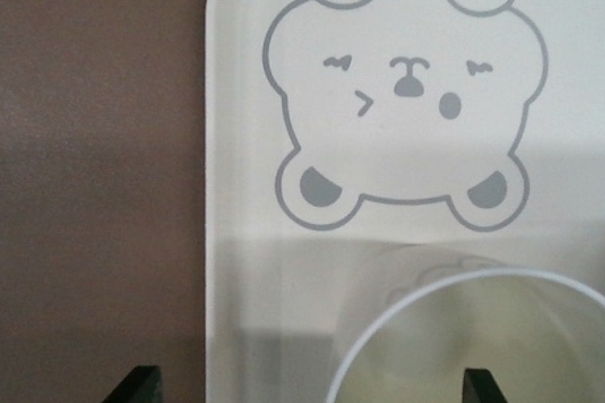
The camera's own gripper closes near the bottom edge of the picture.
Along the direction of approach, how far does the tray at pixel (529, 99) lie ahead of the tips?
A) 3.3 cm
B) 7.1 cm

A

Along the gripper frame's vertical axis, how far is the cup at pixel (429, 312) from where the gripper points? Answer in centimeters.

1.9 cm up

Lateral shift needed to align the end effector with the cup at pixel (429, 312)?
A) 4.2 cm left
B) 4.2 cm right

B

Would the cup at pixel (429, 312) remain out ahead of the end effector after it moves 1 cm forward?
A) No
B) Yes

B

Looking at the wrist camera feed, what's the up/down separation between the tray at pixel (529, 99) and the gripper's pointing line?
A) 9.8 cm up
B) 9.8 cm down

A

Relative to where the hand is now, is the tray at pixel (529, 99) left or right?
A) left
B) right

B

